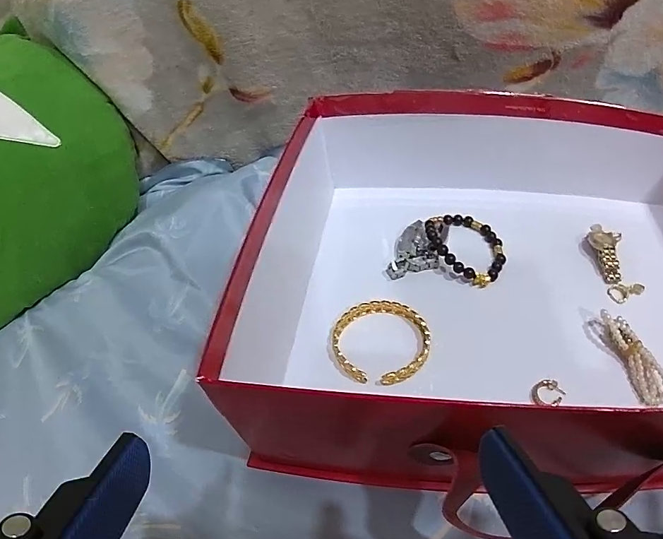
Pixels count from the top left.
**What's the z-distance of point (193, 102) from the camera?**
Roughly 39.6cm.

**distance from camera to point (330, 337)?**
About 27.1cm from the camera.

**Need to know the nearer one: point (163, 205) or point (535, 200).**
The nearer one is point (535, 200).

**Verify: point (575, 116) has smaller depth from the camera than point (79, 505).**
No

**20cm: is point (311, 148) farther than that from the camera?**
Yes

